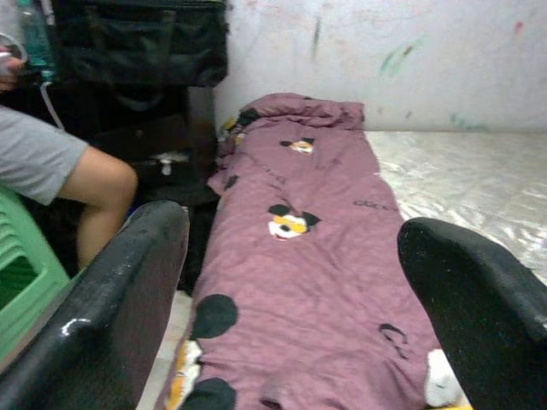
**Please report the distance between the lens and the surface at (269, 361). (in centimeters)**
Roughly 47.7cm

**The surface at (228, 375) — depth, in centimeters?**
Roughly 46.2cm

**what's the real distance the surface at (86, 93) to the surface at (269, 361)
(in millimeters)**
Roughly 899mm

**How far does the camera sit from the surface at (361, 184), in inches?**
Roughly 36.8in

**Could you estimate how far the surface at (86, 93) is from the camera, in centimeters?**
Roughly 98.0cm

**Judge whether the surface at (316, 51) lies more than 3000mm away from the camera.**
No

